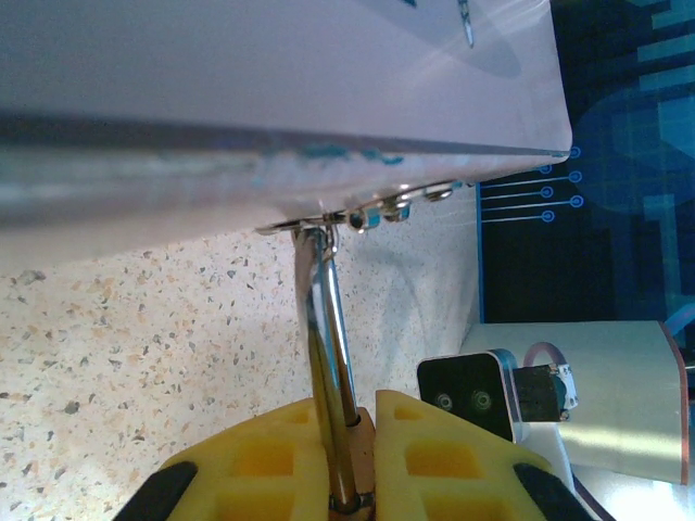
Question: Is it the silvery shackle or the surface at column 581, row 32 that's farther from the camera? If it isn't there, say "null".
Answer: The surface at column 581, row 32.

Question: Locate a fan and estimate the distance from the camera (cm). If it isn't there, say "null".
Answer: null

